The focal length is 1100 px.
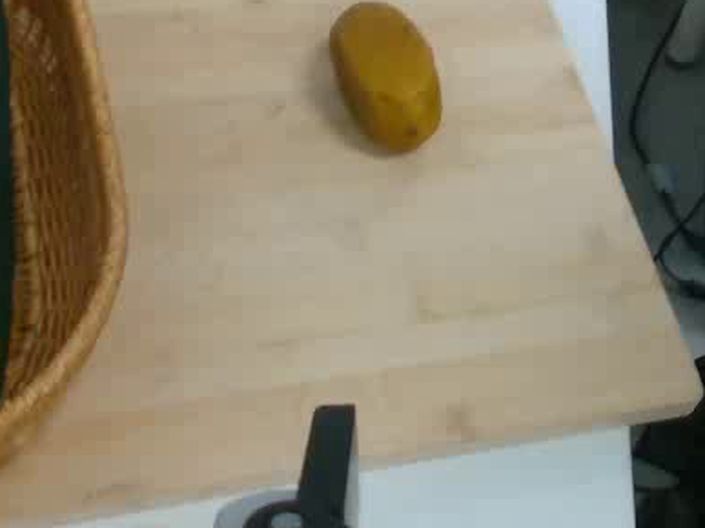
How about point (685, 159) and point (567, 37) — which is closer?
point (567, 37)

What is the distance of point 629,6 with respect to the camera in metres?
1.615

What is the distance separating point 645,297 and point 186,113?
28.2 centimetres

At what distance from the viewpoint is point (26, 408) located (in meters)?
0.462

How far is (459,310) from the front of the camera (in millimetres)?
588

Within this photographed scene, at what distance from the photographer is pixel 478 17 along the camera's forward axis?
71.4 centimetres

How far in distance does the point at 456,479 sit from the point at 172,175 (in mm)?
232

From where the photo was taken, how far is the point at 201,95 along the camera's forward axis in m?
0.656

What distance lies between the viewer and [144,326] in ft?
1.858

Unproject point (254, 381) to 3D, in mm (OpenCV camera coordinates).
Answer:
(-49, 59, 554)

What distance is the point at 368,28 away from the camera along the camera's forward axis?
62.7cm

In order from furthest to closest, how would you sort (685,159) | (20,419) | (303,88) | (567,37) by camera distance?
(685,159) → (567,37) → (303,88) → (20,419)

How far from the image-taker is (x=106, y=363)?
0.554 meters

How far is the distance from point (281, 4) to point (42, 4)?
154 mm

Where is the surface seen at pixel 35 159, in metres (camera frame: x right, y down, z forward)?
(-0.169, -0.056, 0.607)

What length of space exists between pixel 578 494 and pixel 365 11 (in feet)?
0.968

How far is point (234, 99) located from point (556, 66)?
20.4 cm

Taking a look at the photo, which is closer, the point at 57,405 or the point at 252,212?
the point at 57,405

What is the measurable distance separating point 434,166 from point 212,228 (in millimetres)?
134

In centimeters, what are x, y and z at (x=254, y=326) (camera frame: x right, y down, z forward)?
(-5.1, 3.3, 57.1)

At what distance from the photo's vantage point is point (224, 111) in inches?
25.62

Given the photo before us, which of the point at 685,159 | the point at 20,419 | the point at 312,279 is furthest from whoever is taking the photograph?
the point at 685,159

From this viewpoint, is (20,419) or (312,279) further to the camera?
(312,279)
